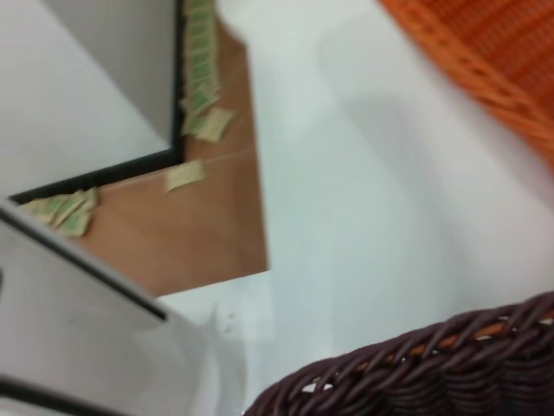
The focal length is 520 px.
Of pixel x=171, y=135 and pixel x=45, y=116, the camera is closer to pixel x=45, y=116.
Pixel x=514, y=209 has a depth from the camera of twenty-eight centimetres.
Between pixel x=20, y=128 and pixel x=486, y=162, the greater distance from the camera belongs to pixel x=20, y=128.
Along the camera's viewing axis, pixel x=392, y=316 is twenty-eight centimetres out.
